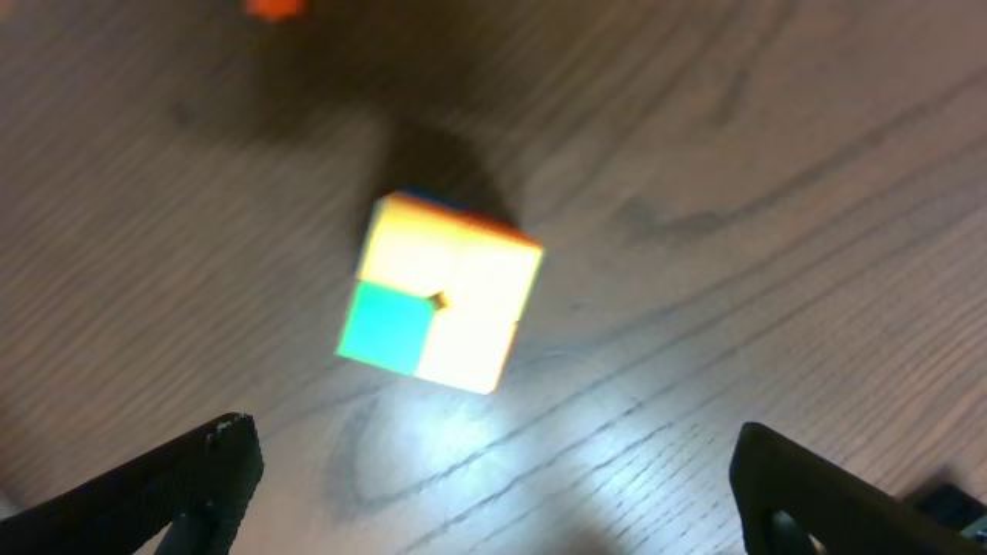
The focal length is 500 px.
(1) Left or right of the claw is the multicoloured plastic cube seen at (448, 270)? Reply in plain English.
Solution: In the photo, the multicoloured plastic cube seen at (448, 270) is found to the left of the gripper.
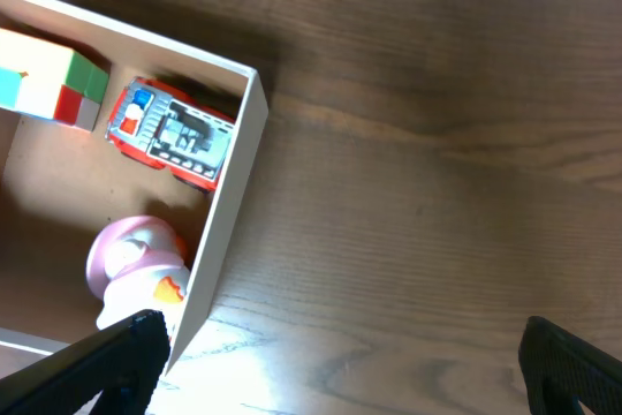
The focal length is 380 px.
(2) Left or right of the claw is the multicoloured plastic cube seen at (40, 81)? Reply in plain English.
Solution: In the photo, the multicoloured plastic cube seen at (40, 81) is found to the left of the gripper.
